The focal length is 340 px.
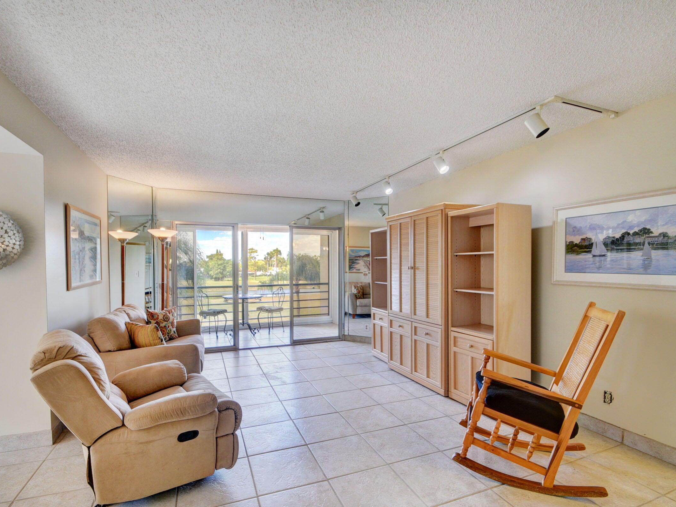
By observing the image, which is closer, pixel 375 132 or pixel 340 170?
pixel 375 132

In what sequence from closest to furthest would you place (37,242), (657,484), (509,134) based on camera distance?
(657,484), (37,242), (509,134)

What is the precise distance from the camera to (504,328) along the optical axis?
10.4 feet

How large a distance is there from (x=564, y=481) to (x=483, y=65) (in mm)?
2697

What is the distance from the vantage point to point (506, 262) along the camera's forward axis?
3.19 metres

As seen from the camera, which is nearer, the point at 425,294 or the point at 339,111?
the point at 339,111

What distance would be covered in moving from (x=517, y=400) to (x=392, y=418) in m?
1.20

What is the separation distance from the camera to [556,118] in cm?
287

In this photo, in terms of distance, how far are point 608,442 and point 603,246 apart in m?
1.56

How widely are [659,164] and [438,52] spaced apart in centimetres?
193

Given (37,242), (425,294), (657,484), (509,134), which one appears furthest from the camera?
(425,294)

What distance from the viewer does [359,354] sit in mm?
5433

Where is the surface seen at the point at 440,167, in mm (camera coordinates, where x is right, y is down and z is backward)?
(1055, -883, -3544)

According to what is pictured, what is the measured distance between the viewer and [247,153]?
3.69 meters

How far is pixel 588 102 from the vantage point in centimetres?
258

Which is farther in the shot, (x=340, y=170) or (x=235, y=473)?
(x=340, y=170)

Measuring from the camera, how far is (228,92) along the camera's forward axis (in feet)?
7.80

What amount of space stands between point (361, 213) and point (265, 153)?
10.1ft

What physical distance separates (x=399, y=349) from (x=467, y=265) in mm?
1408

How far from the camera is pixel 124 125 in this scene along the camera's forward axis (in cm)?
291

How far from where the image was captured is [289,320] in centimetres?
673

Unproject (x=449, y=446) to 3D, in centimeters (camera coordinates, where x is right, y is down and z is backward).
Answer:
(86, 150, -267)

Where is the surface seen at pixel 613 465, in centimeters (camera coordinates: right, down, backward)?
(192, 148, -242)
